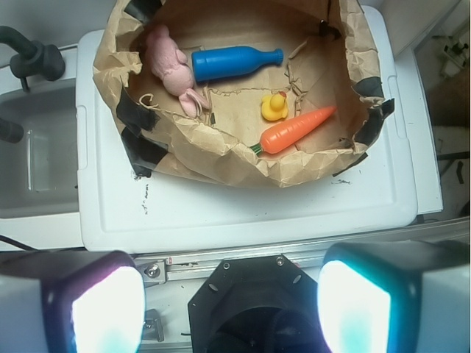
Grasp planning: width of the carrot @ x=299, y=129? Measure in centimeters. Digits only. 2.5
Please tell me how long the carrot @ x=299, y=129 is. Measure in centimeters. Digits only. 10.0
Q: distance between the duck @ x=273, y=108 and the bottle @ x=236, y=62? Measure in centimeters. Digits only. 6.9
